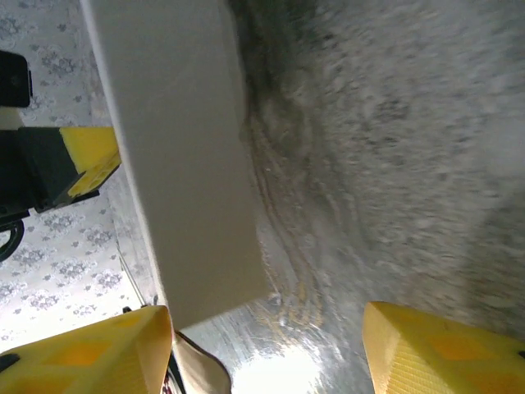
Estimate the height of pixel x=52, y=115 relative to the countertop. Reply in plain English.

Its height is 5.8 cm.

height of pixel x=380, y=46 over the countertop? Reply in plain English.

Its height is 0.0 cm.

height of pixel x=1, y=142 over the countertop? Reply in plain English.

Its height is 10.3 cm.

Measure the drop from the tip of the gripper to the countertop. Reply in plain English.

The drop is 3.4 cm.

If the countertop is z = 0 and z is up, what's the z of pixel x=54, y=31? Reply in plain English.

It's 2.4 cm up.

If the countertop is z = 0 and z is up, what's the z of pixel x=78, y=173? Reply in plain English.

It's 6.1 cm up.

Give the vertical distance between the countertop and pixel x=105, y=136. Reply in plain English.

Its height is 3.8 cm.

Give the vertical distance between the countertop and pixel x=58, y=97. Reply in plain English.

It's 4.2 cm up.

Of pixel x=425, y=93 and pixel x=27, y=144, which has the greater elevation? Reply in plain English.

It's pixel x=27, y=144.

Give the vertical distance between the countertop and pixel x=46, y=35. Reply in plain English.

It's 3.7 cm up.

